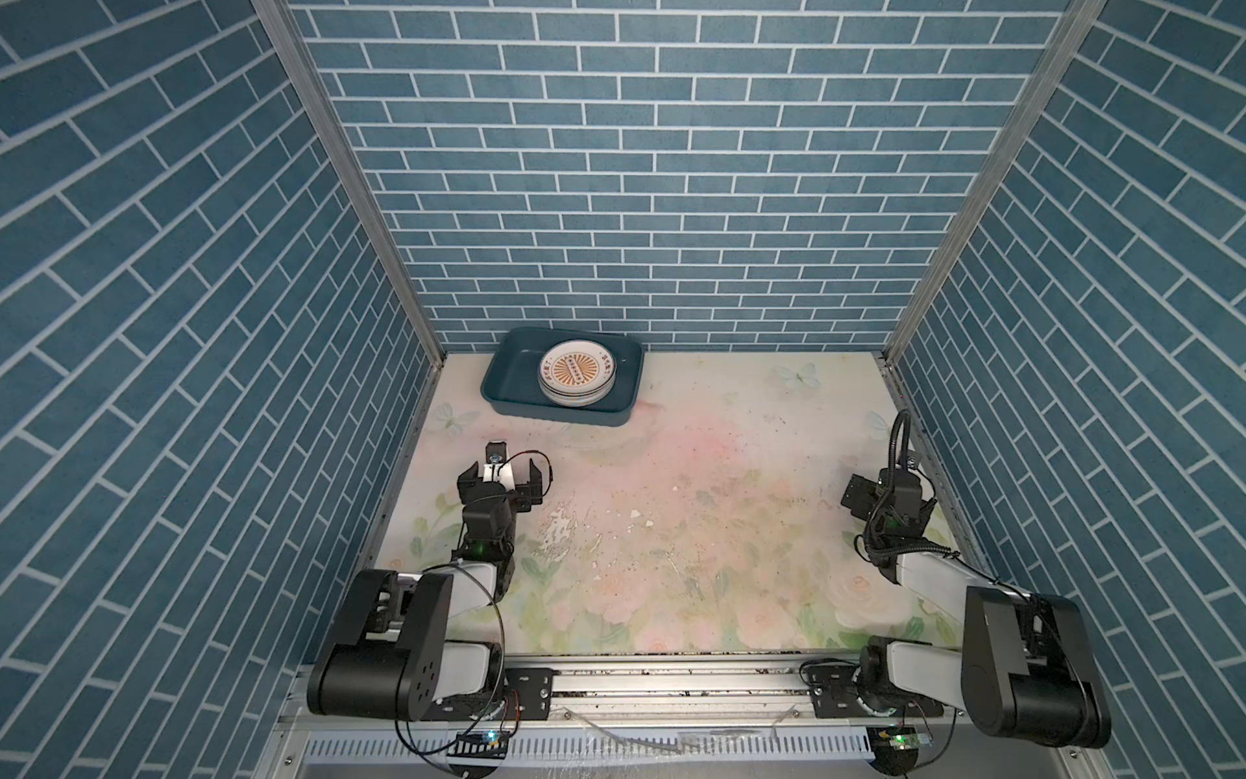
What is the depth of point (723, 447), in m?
1.06
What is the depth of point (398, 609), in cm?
49.2
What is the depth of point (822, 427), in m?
1.11
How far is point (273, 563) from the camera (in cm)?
72.4
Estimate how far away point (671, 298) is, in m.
1.16
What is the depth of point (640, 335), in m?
1.25
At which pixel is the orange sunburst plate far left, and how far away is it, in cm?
(574, 372), 113.0 cm
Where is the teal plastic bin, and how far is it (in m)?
(513, 392), 1.163 m
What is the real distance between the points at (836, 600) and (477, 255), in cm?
100.6
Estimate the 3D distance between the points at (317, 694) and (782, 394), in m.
1.01
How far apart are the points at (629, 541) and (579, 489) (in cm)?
15.6
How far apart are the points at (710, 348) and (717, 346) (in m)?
0.02
